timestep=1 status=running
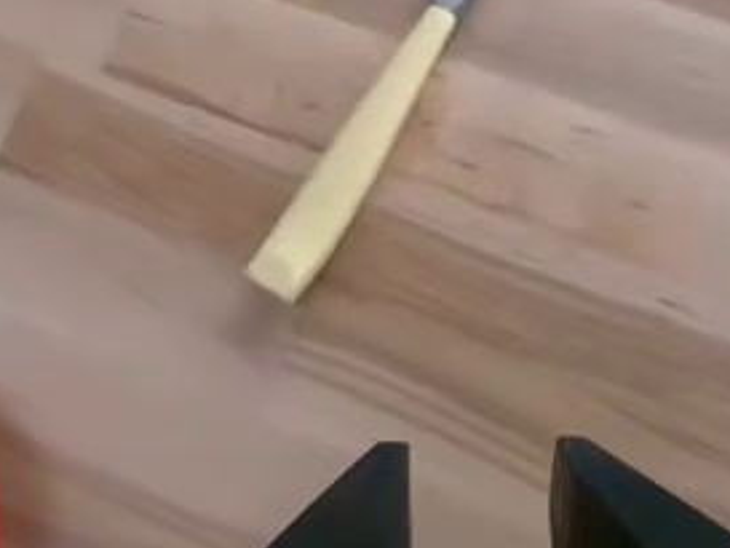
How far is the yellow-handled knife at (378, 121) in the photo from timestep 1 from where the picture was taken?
About 28.5 cm.

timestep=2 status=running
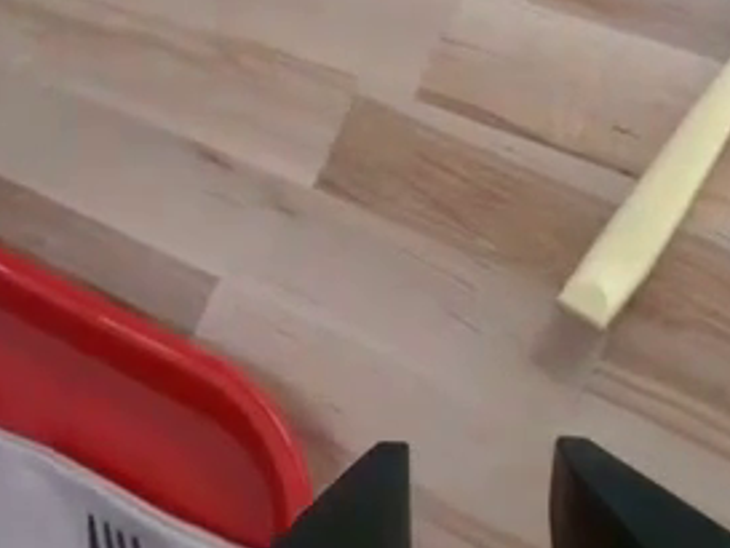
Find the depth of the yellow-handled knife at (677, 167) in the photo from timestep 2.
Roughly 27.4 cm from the viewpoint.

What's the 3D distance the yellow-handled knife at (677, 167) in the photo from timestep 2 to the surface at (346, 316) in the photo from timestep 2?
Roughly 12.1 cm in a straight line.

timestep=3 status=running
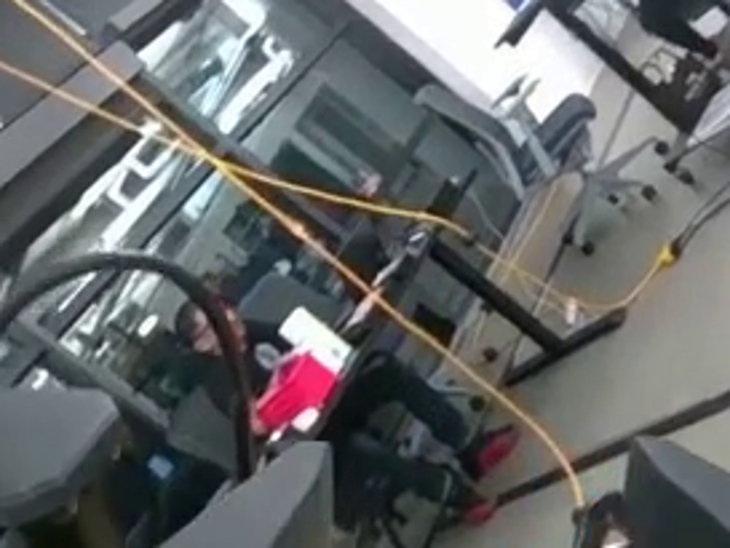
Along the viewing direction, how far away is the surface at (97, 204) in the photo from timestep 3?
Its depth is about 404.3 cm.

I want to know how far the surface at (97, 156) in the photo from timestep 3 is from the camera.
405.2 cm or so.

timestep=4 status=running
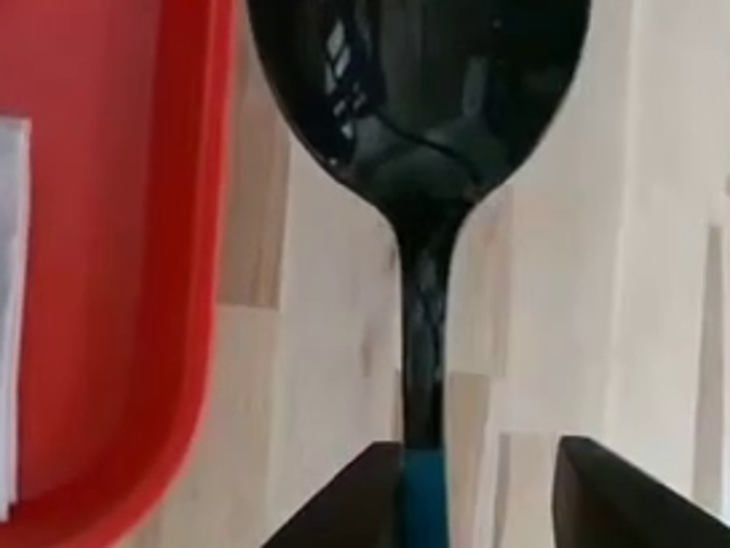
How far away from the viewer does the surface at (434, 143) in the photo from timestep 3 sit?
Roughly 424.6 cm from the viewpoint.

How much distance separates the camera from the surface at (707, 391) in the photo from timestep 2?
26.7 cm from the camera.

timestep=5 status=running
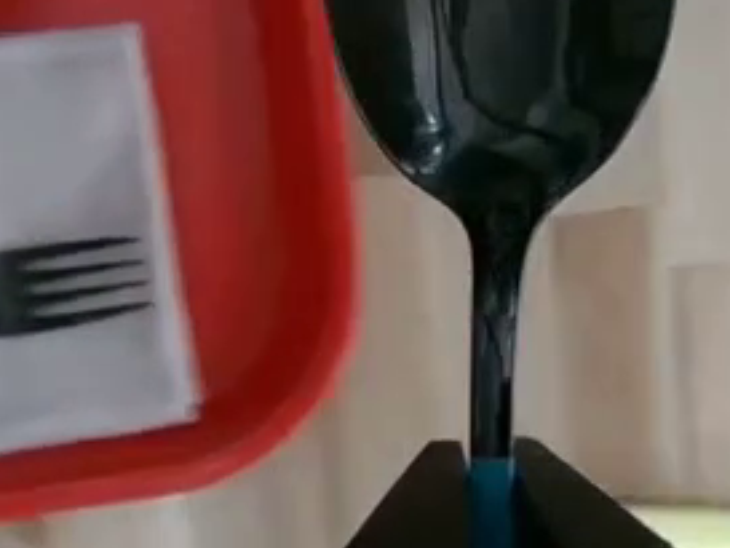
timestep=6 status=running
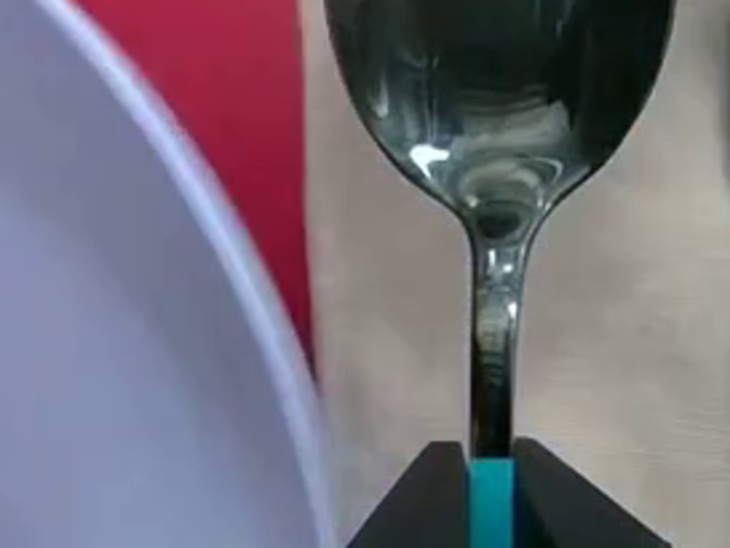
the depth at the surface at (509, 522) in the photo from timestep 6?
Looks like 8.5 cm.

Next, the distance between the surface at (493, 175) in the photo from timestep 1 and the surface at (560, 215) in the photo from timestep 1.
Roughly 2.6 cm.

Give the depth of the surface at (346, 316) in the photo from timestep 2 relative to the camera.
Estimated at 30.7 cm.

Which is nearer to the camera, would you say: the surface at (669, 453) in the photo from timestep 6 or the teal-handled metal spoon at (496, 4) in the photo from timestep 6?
The nearer one is the teal-handled metal spoon at (496, 4) in the photo from timestep 6.

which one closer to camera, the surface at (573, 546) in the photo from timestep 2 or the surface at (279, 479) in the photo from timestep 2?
The surface at (573, 546) in the photo from timestep 2, by the look of it.

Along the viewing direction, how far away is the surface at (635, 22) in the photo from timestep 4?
35.1 cm from the camera.

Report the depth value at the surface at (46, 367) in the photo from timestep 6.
Estimated at 16.9 cm.

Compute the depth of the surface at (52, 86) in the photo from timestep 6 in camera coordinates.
I'd estimate 14.8 cm.

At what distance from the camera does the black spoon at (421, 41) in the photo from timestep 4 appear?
10.2 cm, roughly.

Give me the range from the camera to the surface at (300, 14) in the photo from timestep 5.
The surface at (300, 14) in the photo from timestep 5 sits about 26.6 cm away.

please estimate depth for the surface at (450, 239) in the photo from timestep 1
Maybe 28.5 cm.

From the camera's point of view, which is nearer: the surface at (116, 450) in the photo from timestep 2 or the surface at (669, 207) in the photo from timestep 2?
Going with the surface at (669, 207) in the photo from timestep 2.

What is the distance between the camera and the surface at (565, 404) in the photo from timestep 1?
I'd say 27.1 cm.

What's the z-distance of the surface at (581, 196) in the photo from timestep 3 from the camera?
Approximately 406.2 cm.

